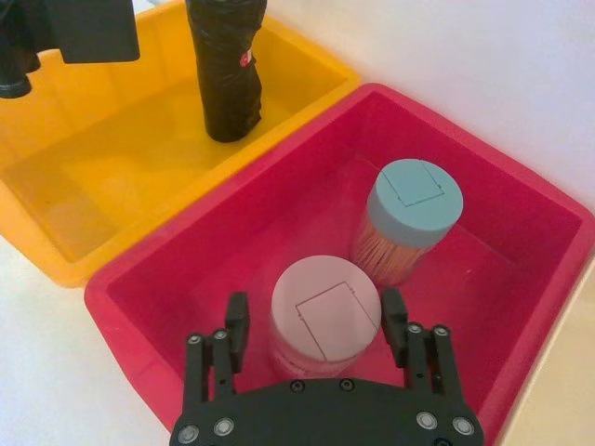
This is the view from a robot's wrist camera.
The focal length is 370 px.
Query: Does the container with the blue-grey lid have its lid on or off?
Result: Its lid is on, covering the top of the container.
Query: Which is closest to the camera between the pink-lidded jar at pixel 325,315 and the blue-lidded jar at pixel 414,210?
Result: pink-lidded jar
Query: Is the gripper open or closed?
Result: It's open.
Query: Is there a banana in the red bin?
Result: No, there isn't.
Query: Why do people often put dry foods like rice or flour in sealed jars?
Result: Sealed jars help keep out moisture and insects so the food stays good for longer.
